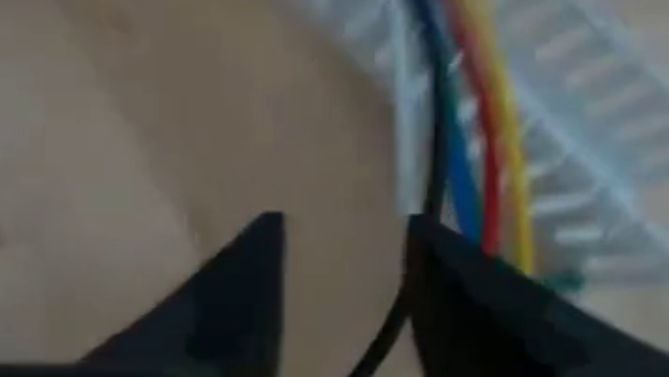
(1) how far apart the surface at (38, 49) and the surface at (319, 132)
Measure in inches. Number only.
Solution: 3.8
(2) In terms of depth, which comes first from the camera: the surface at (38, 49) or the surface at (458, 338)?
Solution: surface at (458, 338)
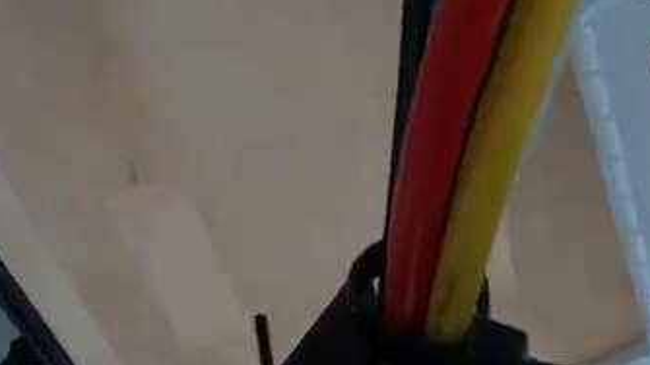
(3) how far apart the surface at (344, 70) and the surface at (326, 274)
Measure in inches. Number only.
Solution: 4.0
